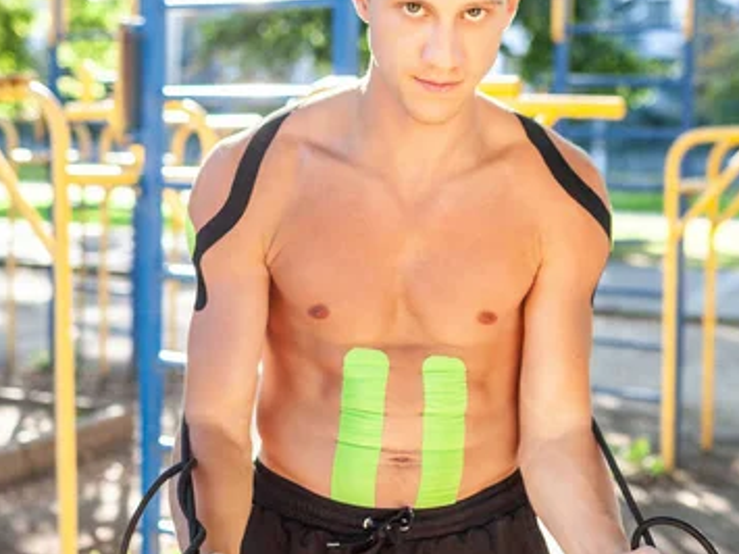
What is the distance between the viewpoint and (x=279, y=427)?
84.2 inches

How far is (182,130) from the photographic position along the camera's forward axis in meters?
6.15

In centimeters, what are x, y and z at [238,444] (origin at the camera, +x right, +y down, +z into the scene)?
(-19, 25, 196)

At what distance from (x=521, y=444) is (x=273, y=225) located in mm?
525

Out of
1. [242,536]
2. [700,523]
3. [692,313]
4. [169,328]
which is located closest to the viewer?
[242,536]

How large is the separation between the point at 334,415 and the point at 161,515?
2.08 metres

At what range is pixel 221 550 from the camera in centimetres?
185

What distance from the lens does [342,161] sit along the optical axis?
2.06m

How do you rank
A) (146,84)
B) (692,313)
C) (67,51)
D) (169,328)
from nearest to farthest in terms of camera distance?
(146,84) → (169,328) → (692,313) → (67,51)

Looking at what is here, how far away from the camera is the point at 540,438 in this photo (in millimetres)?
2060

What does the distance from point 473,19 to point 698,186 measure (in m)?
4.36

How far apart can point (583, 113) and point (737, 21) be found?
123 feet

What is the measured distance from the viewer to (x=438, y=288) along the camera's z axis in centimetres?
204

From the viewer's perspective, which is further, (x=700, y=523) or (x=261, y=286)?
(x=700, y=523)

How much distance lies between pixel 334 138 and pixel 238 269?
266mm

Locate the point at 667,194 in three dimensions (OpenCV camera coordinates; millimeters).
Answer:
(1294, -358, 5691)

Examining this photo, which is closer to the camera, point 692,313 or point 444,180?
point 444,180

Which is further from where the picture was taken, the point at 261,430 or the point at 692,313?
the point at 692,313

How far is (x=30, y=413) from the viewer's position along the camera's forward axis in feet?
21.8

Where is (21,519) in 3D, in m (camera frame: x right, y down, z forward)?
(-1.37, 0.96, 5.26)

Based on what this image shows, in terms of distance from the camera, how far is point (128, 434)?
256 inches

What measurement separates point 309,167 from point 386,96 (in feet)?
0.53

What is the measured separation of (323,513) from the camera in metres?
2.09
